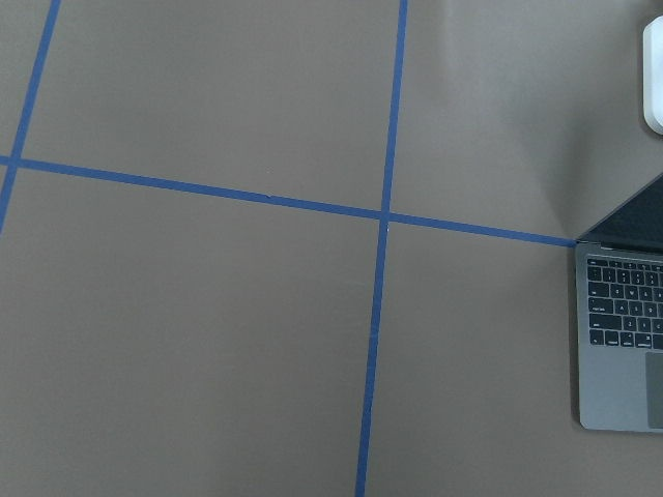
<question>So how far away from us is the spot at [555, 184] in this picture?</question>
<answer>59.1 cm.</answer>
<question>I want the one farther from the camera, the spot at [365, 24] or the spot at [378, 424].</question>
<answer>the spot at [365, 24]</answer>
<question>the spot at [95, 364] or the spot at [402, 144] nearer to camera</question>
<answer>It looks like the spot at [95, 364] is nearer.</answer>
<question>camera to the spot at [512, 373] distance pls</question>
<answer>I'd estimate 54.1 cm.</answer>
